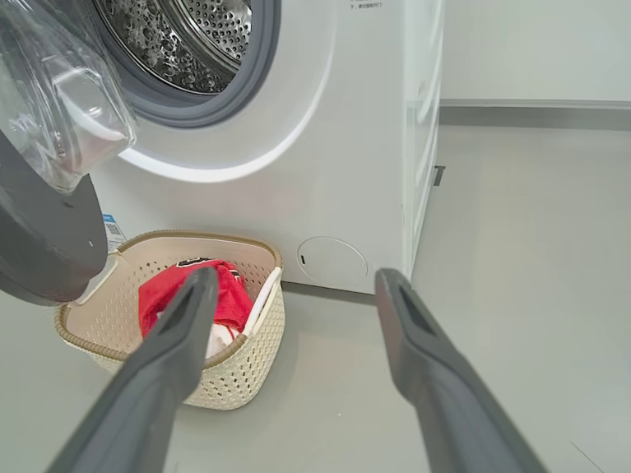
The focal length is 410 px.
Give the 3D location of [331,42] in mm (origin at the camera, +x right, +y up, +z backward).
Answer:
(14, 198, -434)

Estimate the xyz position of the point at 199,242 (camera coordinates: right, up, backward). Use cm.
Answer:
(-18.3, -0.8, -61.9)

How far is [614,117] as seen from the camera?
1014 millimetres

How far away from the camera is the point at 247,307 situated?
547 millimetres

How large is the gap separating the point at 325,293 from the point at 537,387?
0.326 meters

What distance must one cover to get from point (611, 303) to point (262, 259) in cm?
49.8

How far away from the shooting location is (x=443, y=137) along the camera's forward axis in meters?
1.073

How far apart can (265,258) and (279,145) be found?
0.531 ft

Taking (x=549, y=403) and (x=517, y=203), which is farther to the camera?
(x=517, y=203)

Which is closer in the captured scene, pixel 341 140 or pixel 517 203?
pixel 341 140

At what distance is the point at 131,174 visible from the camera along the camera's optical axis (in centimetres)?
61.7

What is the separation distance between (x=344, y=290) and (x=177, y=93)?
39.5 centimetres

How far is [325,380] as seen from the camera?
1.785 feet

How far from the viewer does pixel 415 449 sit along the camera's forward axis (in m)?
0.454

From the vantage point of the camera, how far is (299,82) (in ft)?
1.572

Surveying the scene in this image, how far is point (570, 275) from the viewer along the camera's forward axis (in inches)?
25.24

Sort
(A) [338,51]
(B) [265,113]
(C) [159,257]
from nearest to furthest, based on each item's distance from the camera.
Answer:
(A) [338,51] → (B) [265,113] → (C) [159,257]
